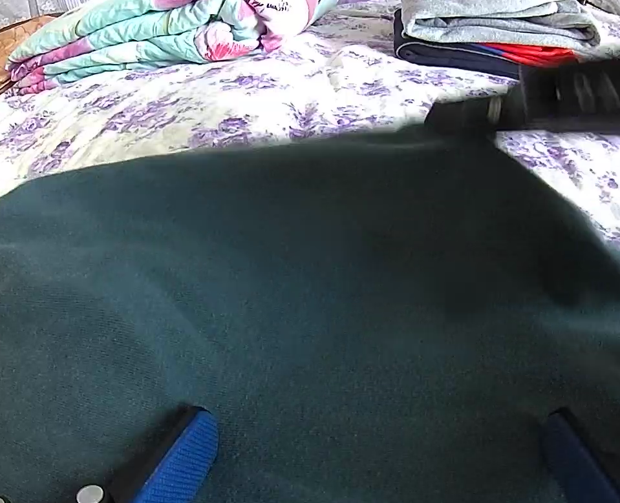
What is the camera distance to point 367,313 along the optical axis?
0.12 m

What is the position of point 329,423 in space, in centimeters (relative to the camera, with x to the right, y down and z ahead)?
(0.4, 4.6, 10.0)

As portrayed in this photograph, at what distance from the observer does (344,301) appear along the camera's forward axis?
0.13 meters

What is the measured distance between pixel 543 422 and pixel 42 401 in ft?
0.49

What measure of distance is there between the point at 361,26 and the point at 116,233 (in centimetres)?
57.9

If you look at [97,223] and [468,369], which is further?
[97,223]

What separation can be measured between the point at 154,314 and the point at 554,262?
0.462 feet

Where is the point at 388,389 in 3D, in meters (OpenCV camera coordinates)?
(0.022, 0.039, 0.106)

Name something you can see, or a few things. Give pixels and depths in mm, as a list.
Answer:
- flowered bed sheet (317, 86): 331 mm
- folded flowered blanket (176, 21): 387 mm

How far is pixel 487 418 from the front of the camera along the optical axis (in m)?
0.10

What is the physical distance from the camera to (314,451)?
9.4 cm

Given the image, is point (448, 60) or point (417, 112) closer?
point (417, 112)

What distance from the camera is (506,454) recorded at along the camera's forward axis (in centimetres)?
8.7

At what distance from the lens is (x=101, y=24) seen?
0.40 metres

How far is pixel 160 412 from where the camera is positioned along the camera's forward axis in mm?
98

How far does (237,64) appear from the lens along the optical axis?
360 millimetres

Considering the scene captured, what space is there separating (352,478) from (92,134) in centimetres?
30.3

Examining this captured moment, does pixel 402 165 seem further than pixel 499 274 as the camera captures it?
Yes
